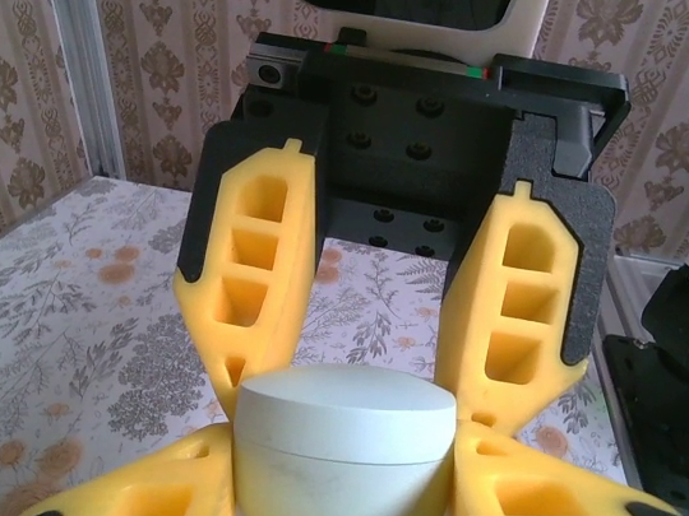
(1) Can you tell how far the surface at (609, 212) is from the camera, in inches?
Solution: Approximately 4.2 in
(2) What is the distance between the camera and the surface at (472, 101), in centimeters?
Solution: Approximately 11.5 cm
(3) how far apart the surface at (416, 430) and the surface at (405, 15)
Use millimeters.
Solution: Approximately 88 mm
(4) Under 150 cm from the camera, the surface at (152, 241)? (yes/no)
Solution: Yes
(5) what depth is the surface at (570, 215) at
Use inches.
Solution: Approximately 4.2 in
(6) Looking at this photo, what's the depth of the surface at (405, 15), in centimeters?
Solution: Approximately 11.2 cm
